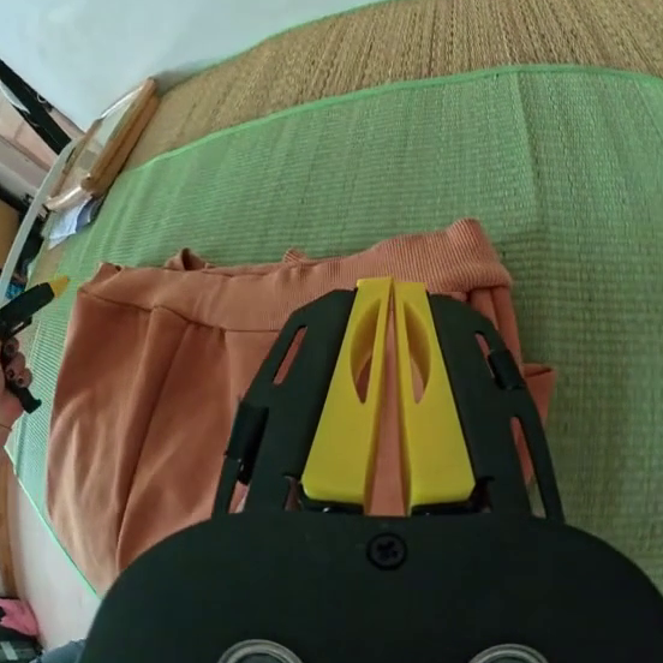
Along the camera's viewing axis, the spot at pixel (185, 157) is 710mm out.
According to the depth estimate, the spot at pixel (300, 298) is 367mm from the camera.
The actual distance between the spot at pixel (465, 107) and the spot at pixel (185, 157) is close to 640mm.
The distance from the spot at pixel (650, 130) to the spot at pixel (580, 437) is 392mm.
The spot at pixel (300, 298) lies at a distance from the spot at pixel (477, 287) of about 186mm.
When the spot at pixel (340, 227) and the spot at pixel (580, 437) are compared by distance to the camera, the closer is the spot at pixel (580, 437).
